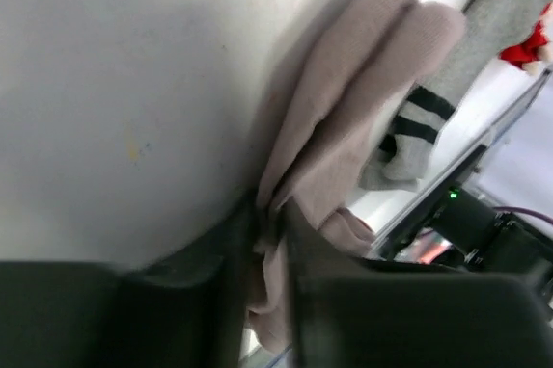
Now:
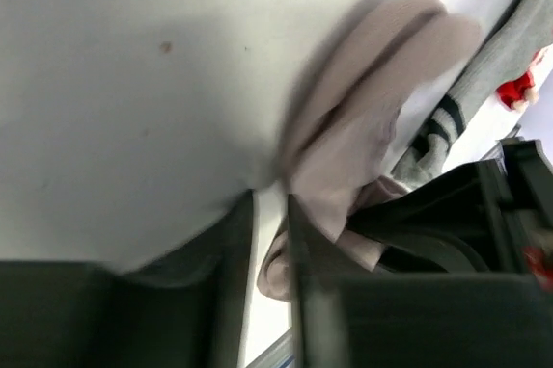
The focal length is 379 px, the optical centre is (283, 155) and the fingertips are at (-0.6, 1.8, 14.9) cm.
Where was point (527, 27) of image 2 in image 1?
out of view
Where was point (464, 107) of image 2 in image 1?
[444, 92]
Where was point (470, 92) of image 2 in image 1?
[449, 75]
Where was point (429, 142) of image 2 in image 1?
[397, 144]
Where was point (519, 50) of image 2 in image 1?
[517, 10]
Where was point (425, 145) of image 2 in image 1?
[393, 146]
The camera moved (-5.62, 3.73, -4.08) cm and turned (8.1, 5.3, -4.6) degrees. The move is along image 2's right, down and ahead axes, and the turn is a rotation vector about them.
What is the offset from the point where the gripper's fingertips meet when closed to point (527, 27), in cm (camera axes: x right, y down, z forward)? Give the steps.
Match in image 1: out of view, so can't triangulate
Estimated depth ≈ 26.2 cm
Right of the camera ≈ 17.1 cm
Down from the camera ≈ -9.0 cm
From the fingertips = (right, down, depth) - fingertips = (17.1, -9.0, 26.2) - (-0.6, 1.8, 14.9) = (17.7, -10.8, 11.3) cm
Would the fingertips close on that exact spot? no
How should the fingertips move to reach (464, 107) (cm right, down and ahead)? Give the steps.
Match in image 1: (444, 92)
Lens distortion: small
Corrected for the turn = (444, 92) rotated by (-8.1, -5.3, 4.6) degrees = (405, 158)
Disparity in x = 405 - 464 = -59 px
Pixels from centre = 405 - 283 = 122 px
Depth = (focal length * move right - pixels from centre * move ahead) / disparity = (379 * (-5.62) - 122 * (-4.08)) / (-59) = (-2129.98 - (-497.76)) / (-59) = -1632.22 / (-59) = 27.7 cm
Right of the camera = (x - centre x) * depth / focal length = (464 - 283) * 27.7 / 379 = 13.2 cm
Down from the camera = (y - centre y) * depth / focal length = (107 - 155) * 27.7 / 379 = -3.5 cm
From the fingertips = (right, down, depth) - fingertips = (13.2, -3.5, 27.7) - (-0.6, 1.8, 14.9) = (13.8, -5.3, 12.8) cm
Would the fingertips close on that exact spot? no
